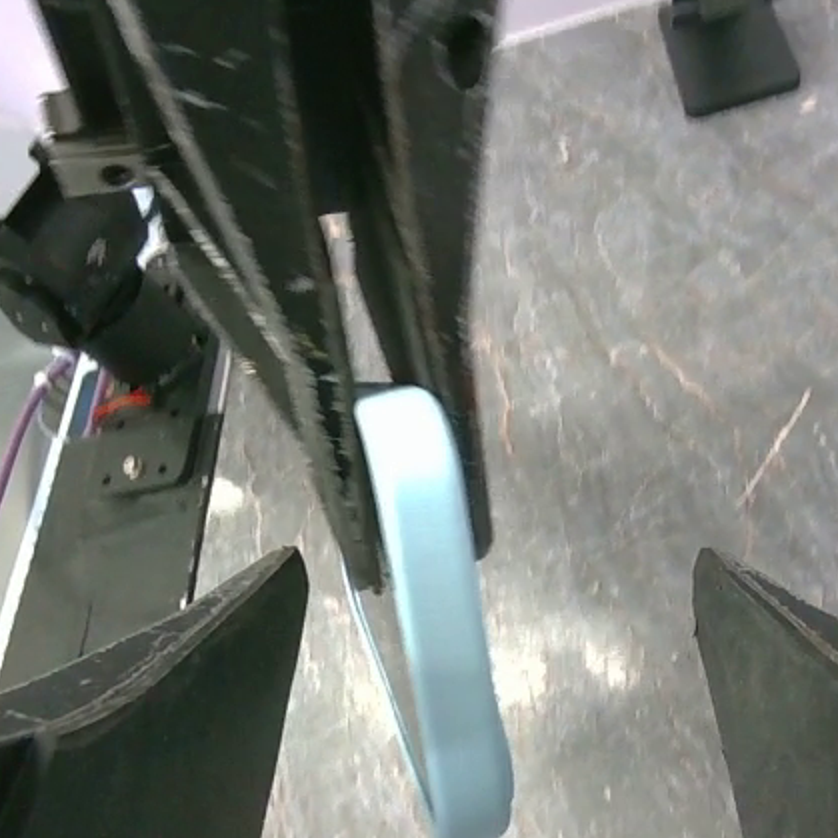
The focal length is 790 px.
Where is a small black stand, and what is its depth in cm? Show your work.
Pixel: (747, 37)
Opposite edges: (667, 50), (789, 47)
Size in the image = √((789 − 667)² + (50 − 47)²) = 122 px
Physical size ≈ 7.6 cm
Depth = focal length × physical size ÷ size in the image = 790 × 7.6 ÷ 122 = 49.2 cm
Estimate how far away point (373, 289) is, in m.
0.126
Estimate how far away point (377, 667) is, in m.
0.367
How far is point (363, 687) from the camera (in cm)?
37.0
